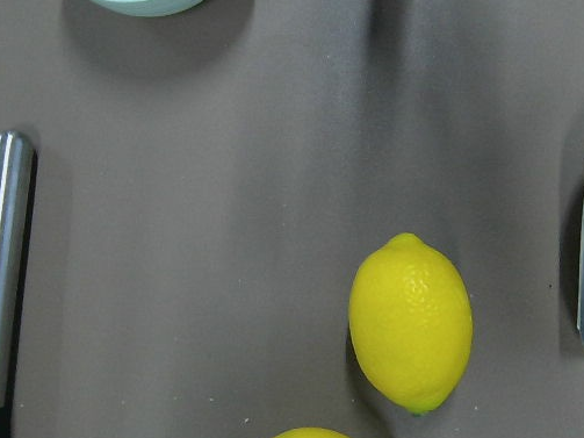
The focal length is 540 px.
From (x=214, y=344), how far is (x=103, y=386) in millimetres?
74

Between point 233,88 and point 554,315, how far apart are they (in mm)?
243

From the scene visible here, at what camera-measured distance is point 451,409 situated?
31.1 cm

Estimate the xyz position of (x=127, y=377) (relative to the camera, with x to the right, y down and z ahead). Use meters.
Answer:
(-0.102, 0.098, 0.335)

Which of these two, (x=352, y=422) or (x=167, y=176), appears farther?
(x=167, y=176)

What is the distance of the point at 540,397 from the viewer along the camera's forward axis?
1.006ft

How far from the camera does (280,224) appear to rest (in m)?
0.338

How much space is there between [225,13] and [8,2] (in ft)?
0.518

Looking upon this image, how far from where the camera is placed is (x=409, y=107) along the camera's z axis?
13.40 inches

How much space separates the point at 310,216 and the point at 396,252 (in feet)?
0.246

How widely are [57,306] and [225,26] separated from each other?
0.702 ft

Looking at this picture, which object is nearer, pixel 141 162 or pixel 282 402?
pixel 282 402

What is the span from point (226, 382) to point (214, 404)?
15 millimetres

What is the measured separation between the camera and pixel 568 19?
1.107 feet

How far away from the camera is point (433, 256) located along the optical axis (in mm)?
276

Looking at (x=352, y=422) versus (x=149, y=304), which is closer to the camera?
(x=352, y=422)

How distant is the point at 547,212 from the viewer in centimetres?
32.1

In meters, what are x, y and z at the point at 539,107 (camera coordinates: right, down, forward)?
(0.154, -0.069, 0.331)

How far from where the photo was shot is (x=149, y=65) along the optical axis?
1.197ft

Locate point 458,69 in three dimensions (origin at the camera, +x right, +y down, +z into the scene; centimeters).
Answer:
(10.6, -9.6, 34.0)

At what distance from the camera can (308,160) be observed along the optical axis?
1.124 ft
